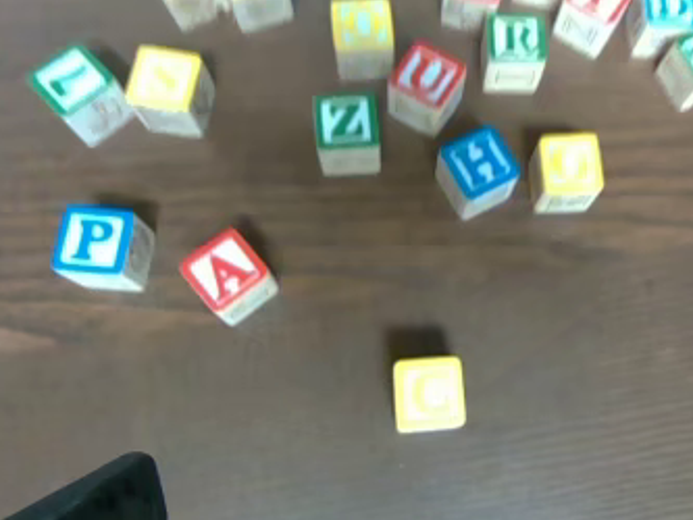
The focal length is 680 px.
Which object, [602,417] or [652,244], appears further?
[652,244]

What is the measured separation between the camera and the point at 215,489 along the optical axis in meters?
0.317

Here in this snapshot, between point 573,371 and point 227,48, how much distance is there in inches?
9.79

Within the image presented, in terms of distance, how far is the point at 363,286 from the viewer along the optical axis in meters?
0.338

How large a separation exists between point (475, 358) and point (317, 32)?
19.8cm

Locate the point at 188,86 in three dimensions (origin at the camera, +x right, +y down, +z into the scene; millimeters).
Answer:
(-73, -83, 340)

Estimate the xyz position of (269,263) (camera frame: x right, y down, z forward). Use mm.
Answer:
(-36, 1, 345)

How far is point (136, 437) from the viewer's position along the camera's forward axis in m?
0.326

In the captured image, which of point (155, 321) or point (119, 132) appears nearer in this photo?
point (155, 321)

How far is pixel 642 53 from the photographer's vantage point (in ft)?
1.183

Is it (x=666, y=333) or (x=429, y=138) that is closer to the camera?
(x=666, y=333)

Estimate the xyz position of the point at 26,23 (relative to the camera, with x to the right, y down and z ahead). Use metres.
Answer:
(-0.166, -0.125, 0.390)

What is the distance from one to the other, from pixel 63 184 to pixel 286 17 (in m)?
0.143

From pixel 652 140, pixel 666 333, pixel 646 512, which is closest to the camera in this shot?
pixel 646 512

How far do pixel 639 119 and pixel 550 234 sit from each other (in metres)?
0.087

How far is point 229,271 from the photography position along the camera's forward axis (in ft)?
1.027

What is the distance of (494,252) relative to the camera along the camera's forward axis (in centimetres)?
33.8

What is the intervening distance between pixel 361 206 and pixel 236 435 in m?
0.124

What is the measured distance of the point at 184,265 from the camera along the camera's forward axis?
1.032ft

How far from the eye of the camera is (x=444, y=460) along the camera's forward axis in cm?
31.3

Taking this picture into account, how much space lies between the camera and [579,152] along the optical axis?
318 millimetres

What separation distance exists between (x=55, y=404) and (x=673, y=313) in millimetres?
298

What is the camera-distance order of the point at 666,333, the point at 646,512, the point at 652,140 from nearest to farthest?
the point at 646,512 < the point at 666,333 < the point at 652,140
